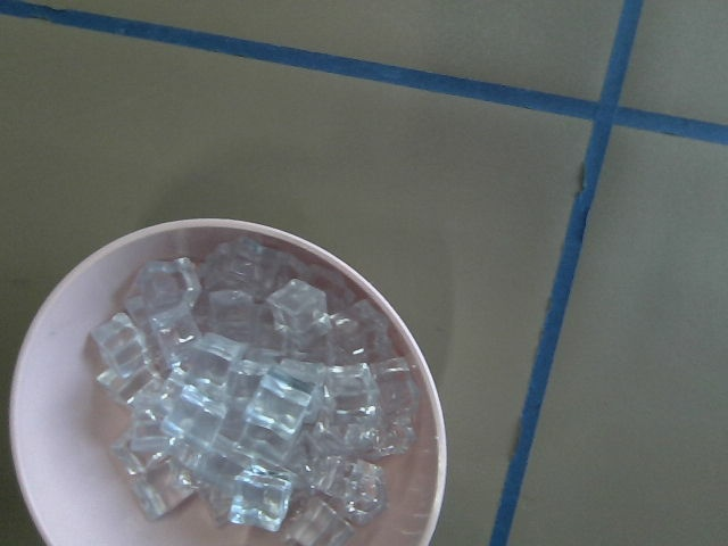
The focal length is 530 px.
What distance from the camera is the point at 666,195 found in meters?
0.291

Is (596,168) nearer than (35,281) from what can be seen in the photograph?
Yes

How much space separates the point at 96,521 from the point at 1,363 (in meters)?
0.149

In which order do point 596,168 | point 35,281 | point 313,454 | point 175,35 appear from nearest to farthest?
point 313,454 < point 596,168 < point 175,35 < point 35,281

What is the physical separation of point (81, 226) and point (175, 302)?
11.8 centimetres

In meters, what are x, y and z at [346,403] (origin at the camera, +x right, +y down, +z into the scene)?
(-0.009, 0.064, 0.255)

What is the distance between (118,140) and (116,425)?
17.4 cm

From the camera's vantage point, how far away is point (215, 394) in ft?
0.866

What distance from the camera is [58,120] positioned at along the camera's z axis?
0.335 m

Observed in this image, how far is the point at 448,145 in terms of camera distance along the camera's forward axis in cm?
30.4

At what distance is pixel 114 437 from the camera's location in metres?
0.297

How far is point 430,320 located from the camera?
314mm

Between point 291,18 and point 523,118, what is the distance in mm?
148

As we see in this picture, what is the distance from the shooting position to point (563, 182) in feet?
0.977

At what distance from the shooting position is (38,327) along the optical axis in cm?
24.0

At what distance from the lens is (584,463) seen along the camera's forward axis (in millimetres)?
310

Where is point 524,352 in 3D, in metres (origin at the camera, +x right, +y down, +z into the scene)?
(0.094, 0.047, 0.309)

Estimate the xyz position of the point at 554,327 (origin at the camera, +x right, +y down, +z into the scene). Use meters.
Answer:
(0.110, 0.032, 0.305)

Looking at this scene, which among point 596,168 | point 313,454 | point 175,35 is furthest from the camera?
point 175,35

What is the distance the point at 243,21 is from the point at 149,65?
0.214ft

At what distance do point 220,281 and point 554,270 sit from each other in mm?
186

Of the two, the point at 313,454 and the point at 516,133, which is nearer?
the point at 313,454

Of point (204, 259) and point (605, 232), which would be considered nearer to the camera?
point (204, 259)
